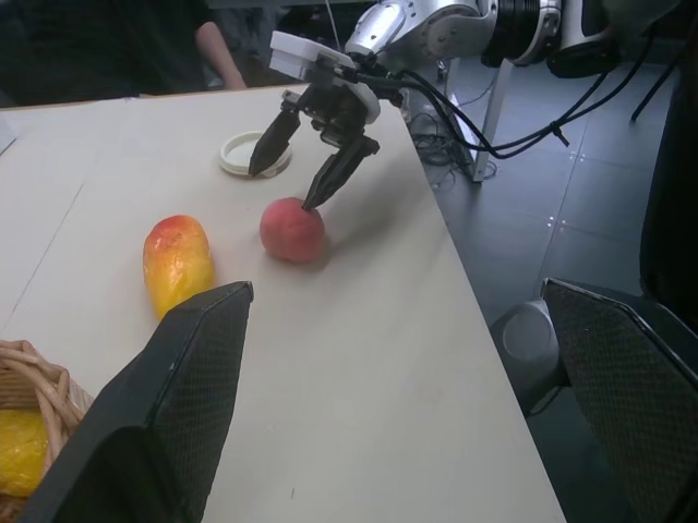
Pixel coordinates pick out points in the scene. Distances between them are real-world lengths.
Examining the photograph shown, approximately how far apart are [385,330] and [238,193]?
0.784 feet

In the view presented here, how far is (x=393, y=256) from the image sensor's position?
0.388m

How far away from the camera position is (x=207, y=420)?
7.1 centimetres

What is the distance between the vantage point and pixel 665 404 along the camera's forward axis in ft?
0.206

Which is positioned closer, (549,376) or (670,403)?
(670,403)

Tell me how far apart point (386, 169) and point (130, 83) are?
0.714 meters

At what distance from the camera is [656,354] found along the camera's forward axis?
6.5 cm

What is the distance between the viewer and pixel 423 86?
37.6 cm

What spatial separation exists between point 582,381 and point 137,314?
35.7 centimetres

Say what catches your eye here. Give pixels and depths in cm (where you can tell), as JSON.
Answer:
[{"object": "seated person", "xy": [165, 45], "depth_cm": 89.4}, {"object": "grey tiled floor", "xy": [589, 218]}]

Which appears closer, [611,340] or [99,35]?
[611,340]

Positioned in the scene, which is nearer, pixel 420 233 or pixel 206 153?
pixel 420 233

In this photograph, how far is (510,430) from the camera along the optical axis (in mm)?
275

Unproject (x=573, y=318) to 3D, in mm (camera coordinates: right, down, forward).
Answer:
(47, 11, 88)

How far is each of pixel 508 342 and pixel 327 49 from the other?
34.8 centimetres

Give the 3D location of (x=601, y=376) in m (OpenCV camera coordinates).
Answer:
(0.047, 0.021, 0.078)

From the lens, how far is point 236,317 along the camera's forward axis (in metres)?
0.088

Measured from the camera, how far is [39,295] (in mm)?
388
